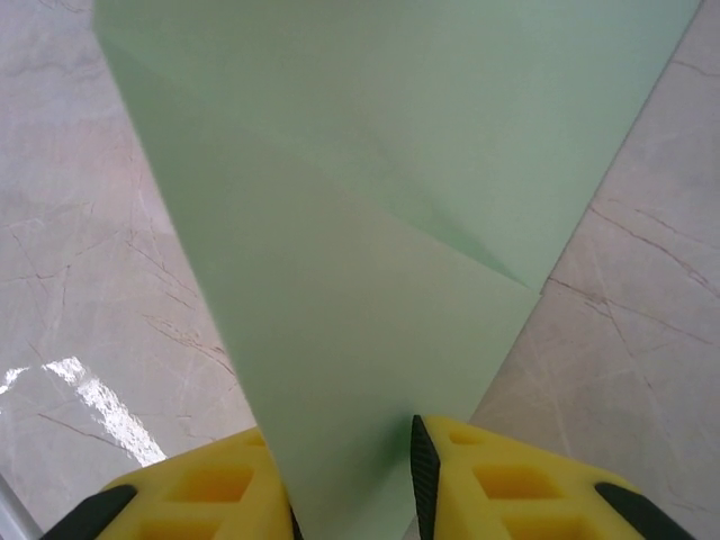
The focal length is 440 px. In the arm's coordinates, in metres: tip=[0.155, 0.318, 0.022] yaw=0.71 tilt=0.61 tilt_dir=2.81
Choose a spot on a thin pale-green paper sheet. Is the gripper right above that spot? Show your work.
Thin pale-green paper sheet: pixel (378, 171)
Where the gripper would land: (361, 438)
Error right in the image: about 0.001 m
Error up in the image: about 0.061 m
Image right, in the arm's axes = (cos(yaw), sin(yaw)) = (cos(0.71), sin(0.71)) = (0.758, 0.652)
Image up, in the arm's axes = (-sin(yaw), cos(yaw)) = (-0.652, 0.758)
Move = error right * image right + error up * image up = 0.001 * (0.758, 0.652) + 0.061 * (-0.652, 0.758) = (-0.039, 0.047) m
Goal = tip + move = (0.155, 0.318) + (-0.039, 0.047) = (0.116, 0.365) m
Distance to move = sqrt((-0.039)^2 + 0.047^2) = 0.061 m
Lined up (within 0.02 m)? 0.061 >= 0.02, so no
